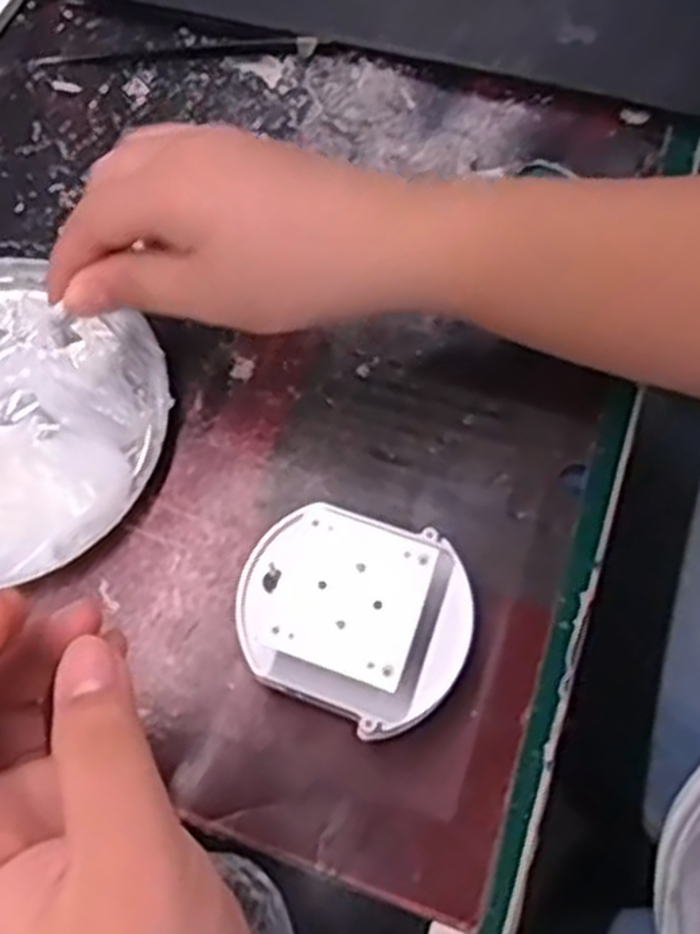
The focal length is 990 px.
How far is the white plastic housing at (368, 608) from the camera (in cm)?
30.7
